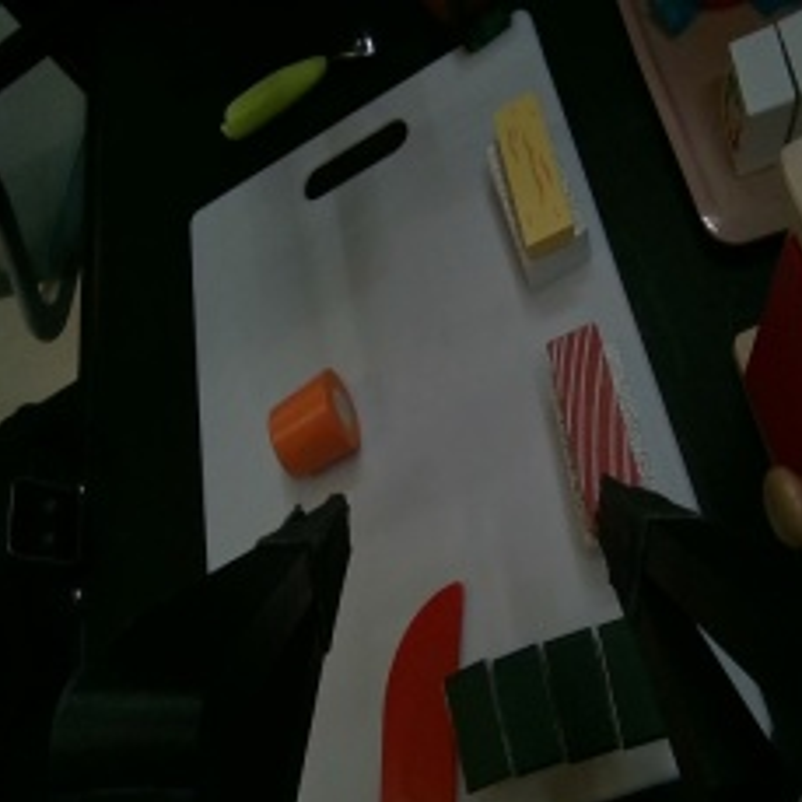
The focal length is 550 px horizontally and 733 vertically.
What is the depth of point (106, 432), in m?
0.391
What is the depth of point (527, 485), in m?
0.276
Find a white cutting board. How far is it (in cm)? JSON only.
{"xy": [404, 281], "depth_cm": 33.1}
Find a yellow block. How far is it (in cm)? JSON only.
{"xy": [527, 155], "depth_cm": 29.1}
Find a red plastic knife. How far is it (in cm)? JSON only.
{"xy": [418, 800], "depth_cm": 25.3}
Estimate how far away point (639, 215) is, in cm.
29.5
